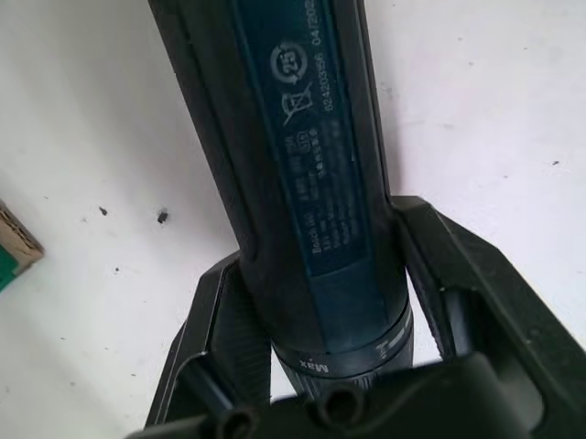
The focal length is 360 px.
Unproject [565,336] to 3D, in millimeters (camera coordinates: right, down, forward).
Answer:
(47, 21, 61)

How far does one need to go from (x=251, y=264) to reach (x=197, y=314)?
0.01 m

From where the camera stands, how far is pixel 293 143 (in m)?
0.06

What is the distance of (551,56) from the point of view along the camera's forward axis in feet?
0.28

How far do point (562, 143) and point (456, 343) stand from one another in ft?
0.22

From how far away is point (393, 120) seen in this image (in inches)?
3.72

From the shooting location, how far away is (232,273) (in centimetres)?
8.2

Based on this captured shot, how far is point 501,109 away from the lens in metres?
0.09

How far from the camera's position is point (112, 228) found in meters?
0.11

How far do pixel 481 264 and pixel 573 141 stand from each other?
60 mm

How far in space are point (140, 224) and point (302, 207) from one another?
0.06 m

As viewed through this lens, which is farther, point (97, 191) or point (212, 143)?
point (97, 191)

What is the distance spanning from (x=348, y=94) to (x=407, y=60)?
0.03 metres

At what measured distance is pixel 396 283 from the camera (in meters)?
0.08

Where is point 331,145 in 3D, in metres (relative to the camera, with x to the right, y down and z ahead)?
(0.007, -0.013, 0.065)

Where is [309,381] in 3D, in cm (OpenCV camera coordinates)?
(0.4, 4.1, 8.9)

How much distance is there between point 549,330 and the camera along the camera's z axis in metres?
0.06

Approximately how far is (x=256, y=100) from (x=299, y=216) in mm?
22

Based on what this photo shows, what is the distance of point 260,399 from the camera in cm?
8.0

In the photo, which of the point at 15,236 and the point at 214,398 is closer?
the point at 214,398

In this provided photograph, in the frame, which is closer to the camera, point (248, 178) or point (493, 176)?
point (248, 178)
